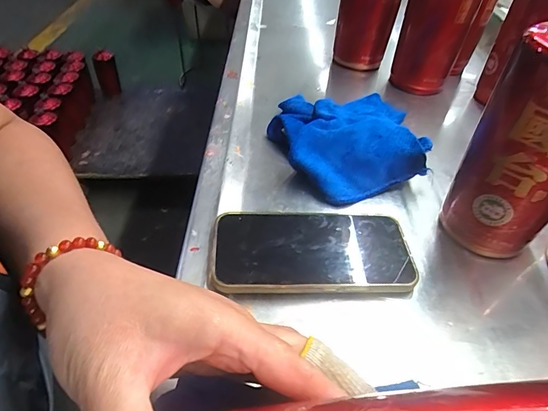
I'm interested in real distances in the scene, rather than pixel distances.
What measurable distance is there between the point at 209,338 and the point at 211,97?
180.1cm

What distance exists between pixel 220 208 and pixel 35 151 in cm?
15.0

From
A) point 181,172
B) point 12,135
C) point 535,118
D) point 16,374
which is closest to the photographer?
point 16,374

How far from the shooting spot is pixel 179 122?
1.52 meters

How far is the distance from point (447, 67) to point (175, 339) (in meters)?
0.51

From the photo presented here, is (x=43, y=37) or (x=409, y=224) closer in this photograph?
(x=409, y=224)

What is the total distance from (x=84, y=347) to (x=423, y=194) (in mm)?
339

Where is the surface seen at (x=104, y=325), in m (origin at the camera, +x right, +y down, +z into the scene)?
(-0.068, 0.048, 0.157)

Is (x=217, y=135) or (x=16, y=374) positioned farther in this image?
(x=217, y=135)

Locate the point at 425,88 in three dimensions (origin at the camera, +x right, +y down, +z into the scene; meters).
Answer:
(0.204, -0.159, 0.532)

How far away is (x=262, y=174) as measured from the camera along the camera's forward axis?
1.321 ft

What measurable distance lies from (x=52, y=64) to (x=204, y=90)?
2.199 feet

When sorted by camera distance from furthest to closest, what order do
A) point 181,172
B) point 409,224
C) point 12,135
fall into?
point 181,172, point 409,224, point 12,135

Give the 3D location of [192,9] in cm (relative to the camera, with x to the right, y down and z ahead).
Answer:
(-39.8, -95.1, 190.7)

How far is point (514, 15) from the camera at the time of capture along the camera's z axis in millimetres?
483

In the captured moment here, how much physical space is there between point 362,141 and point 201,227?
176 millimetres

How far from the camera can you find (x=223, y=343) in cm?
16.5

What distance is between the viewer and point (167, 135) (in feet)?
4.89

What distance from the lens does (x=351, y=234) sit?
33.2cm

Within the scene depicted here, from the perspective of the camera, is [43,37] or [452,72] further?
[43,37]

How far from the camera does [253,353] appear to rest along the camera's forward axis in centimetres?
16.9

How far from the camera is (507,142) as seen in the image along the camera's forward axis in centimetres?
27.4

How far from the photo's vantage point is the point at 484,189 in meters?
0.30
